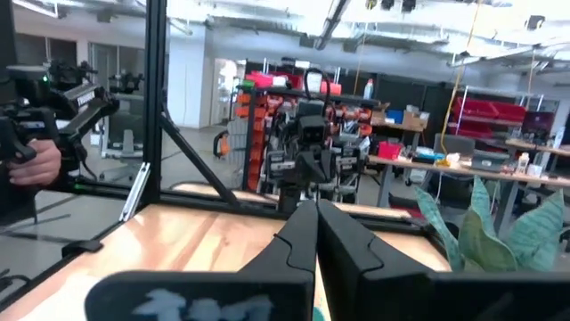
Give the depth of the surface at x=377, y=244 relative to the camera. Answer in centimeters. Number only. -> 6.8
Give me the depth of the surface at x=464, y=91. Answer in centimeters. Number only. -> 376.7
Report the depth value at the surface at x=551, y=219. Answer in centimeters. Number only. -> 29.1
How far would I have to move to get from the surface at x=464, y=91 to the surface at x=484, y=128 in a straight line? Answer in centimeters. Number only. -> 54.8
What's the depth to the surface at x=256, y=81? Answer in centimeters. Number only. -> 257.8
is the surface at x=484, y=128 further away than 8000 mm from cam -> no
